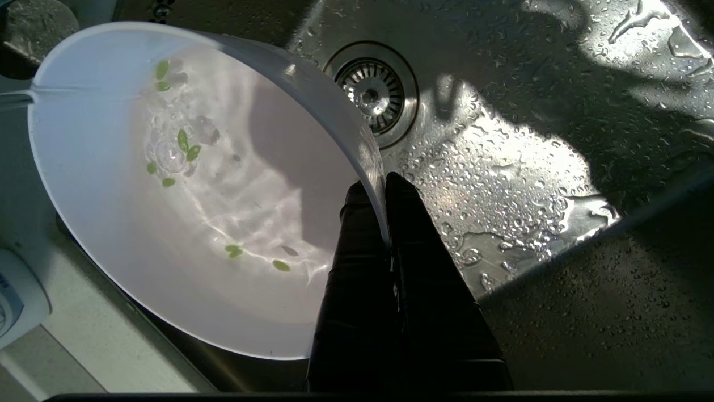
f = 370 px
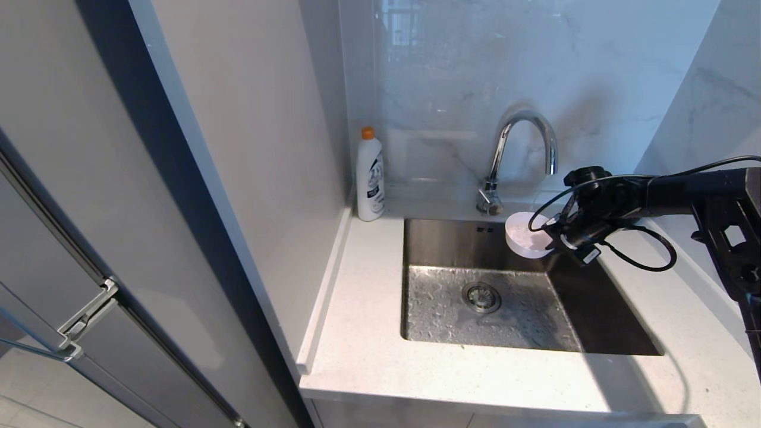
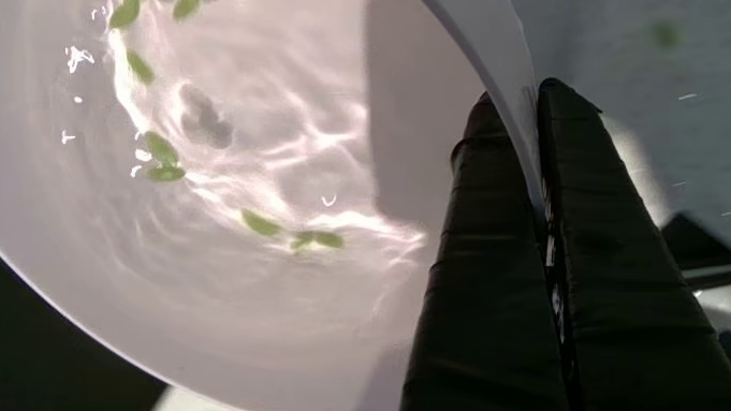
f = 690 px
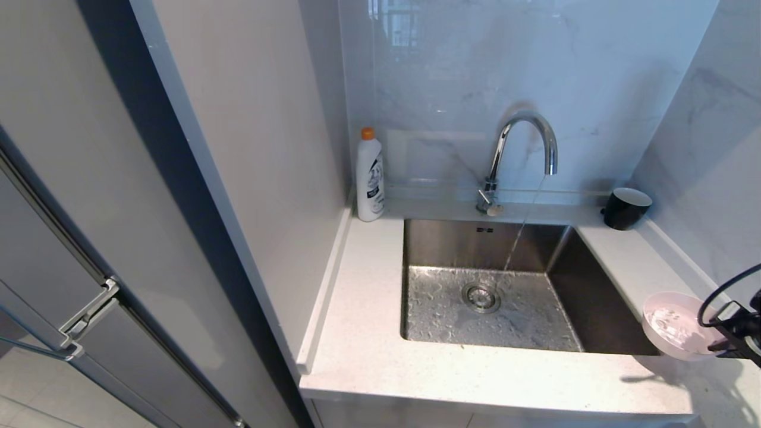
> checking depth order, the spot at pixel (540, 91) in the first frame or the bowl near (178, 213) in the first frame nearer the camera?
the bowl near (178, 213) in the first frame
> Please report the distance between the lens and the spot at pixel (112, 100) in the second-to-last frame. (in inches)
Roughly 6.7in.
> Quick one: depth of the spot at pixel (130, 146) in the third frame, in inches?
The spot at pixel (130, 146) in the third frame sits about 6.9in away.
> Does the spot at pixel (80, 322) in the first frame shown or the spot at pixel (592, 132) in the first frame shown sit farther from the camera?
I think the spot at pixel (80, 322) in the first frame shown.
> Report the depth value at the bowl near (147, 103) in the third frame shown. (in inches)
Close to 6.8in.
